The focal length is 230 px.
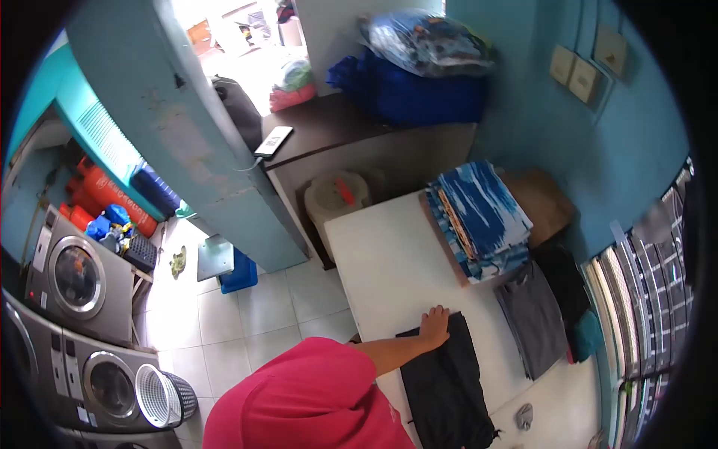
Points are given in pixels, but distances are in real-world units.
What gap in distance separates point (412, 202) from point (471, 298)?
36.4 centimetres

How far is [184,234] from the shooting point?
178.1 centimetres

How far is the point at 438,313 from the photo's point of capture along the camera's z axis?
0.543 m

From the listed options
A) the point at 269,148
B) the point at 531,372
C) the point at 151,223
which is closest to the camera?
the point at 531,372

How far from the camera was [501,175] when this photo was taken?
822 mm

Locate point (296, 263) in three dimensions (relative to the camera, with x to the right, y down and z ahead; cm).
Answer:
(-34.6, 18.7, 146.1)

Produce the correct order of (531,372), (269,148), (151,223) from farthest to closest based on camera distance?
(151,223) → (269,148) → (531,372)

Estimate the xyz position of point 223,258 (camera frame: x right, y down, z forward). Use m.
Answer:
(-0.756, 0.146, 1.227)

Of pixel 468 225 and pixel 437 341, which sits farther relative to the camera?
pixel 468 225

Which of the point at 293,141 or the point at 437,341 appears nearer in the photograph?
the point at 437,341

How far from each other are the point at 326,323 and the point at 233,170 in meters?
1.057

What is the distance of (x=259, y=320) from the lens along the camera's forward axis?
52.52 inches

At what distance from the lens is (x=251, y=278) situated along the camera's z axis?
1443mm

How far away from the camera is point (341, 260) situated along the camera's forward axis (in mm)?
698

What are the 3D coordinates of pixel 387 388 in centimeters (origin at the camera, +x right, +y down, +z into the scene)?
(10.3, 42.4, 52.4)

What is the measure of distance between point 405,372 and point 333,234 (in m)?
0.480

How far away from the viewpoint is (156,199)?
1.548 metres

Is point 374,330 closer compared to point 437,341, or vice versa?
point 437,341

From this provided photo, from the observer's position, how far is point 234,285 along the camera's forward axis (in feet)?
4.631

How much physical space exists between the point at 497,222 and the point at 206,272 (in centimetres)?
144.8

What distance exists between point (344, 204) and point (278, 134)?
47.0cm

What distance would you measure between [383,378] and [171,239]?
2.315 meters

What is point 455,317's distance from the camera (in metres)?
0.562
